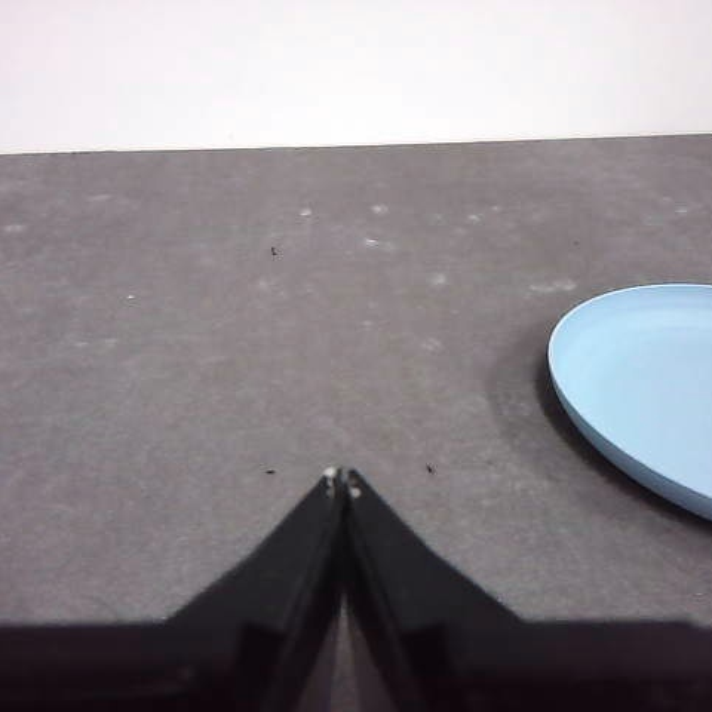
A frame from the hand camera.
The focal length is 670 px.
Hey, is the plate at (686,392) within 60cm of your fingertips right now?
A: No B: Yes
B
